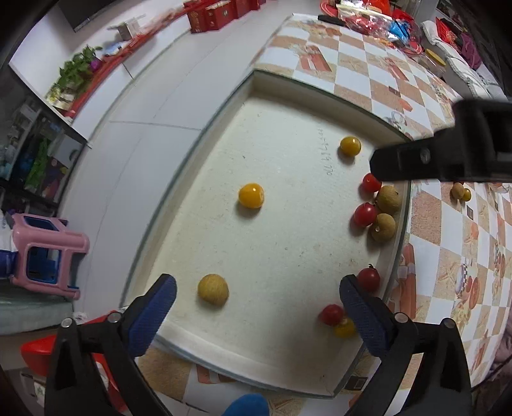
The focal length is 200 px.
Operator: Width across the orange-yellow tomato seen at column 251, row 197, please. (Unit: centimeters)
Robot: 2.2 centimeters.
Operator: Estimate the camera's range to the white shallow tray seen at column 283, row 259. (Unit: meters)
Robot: 0.171 meters.
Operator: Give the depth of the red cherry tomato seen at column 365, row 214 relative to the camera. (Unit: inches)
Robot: 6.4 inches.
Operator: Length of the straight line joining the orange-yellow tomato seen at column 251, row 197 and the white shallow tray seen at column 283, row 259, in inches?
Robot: 2.4 inches.
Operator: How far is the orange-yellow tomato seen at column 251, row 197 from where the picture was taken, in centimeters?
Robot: 16.5 centimeters.
